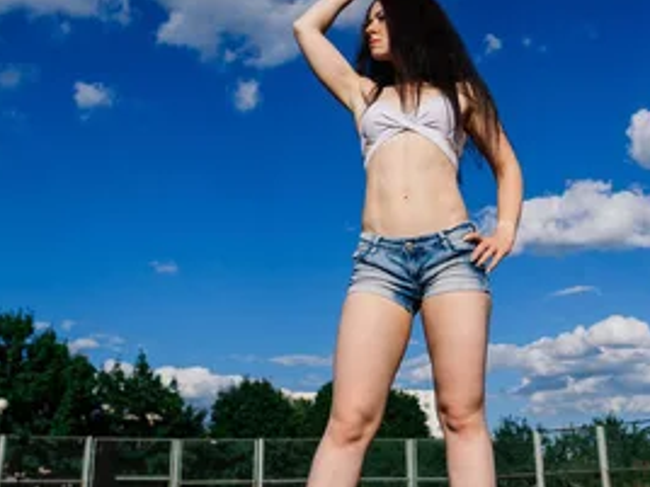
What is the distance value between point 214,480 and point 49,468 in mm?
4231

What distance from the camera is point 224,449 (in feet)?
75.3

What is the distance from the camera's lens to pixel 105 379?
37.8 metres

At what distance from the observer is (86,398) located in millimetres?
36273

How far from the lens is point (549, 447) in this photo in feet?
66.6

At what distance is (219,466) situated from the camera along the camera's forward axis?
74.9ft

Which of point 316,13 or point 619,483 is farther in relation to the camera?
point 619,483

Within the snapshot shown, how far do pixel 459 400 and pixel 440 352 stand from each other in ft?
0.51

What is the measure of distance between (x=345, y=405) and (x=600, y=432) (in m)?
17.5

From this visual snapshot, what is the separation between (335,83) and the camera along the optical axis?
9.99ft

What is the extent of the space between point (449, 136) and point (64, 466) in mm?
21901

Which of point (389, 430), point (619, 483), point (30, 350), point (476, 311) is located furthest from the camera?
point (389, 430)

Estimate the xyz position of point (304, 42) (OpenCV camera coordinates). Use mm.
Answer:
(-71, -745, 3065)

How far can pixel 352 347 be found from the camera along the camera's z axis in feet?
8.58

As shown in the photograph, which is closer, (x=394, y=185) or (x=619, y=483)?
(x=394, y=185)

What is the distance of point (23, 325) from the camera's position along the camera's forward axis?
3570cm

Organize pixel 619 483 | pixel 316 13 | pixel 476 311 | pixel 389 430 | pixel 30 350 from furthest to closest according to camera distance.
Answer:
1. pixel 389 430
2. pixel 30 350
3. pixel 619 483
4. pixel 316 13
5. pixel 476 311

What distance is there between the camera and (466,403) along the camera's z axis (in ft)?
8.42

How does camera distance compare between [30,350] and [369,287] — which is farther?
[30,350]

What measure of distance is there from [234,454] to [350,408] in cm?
2106

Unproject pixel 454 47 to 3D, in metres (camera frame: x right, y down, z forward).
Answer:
(0.48, -0.72, 2.99)

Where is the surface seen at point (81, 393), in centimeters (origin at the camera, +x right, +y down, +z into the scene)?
(-993, 610, 3598)

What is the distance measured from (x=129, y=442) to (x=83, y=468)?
1261mm
